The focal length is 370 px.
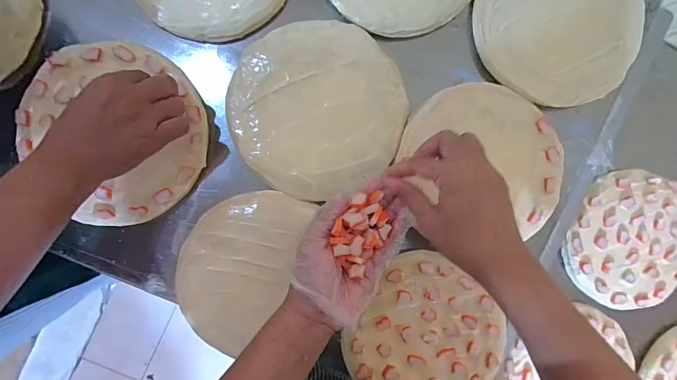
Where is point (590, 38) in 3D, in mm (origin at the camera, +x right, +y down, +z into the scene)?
(291, -175, 428)

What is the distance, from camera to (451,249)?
30.6 centimetres

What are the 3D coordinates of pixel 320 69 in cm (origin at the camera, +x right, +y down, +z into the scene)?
(-2.1, -13.9, 42.1)

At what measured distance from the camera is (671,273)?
54.7 centimetres

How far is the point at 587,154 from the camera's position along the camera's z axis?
46.6 cm

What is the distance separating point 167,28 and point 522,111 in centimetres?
42.5

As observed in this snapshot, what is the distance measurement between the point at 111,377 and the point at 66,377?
14.8 cm

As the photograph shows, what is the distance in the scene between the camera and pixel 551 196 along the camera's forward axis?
442 millimetres

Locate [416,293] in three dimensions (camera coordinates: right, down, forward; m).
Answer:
(0.093, 0.123, 0.443)

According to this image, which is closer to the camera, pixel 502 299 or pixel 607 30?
pixel 502 299

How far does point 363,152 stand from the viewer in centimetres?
43.3

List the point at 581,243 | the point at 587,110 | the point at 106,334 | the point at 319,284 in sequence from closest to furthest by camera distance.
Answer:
the point at 319,284 → the point at 587,110 → the point at 581,243 → the point at 106,334

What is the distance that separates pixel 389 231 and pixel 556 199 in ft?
0.736

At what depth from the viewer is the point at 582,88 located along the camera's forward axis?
43.8cm

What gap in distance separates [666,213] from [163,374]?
1412mm

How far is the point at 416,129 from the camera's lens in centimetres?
43.6

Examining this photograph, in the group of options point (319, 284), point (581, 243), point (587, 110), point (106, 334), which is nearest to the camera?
point (319, 284)

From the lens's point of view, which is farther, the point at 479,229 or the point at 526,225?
the point at 526,225

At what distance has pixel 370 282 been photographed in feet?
1.243

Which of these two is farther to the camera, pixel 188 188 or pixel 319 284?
pixel 188 188

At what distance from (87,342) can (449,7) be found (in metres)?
1.446

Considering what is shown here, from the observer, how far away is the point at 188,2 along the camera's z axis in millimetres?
411

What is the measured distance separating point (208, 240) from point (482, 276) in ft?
0.950
